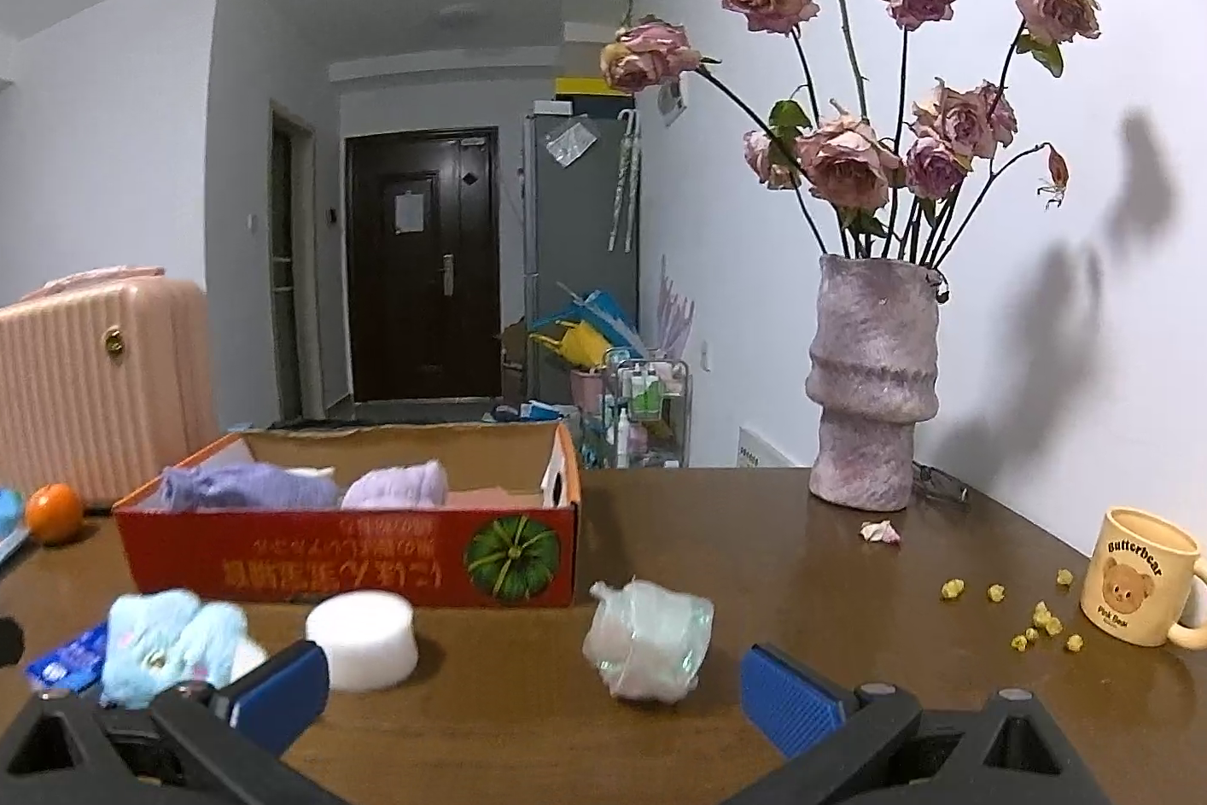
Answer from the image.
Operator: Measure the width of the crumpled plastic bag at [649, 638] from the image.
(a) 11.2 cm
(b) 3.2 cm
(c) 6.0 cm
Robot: c
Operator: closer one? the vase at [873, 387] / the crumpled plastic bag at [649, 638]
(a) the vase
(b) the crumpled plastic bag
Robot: b
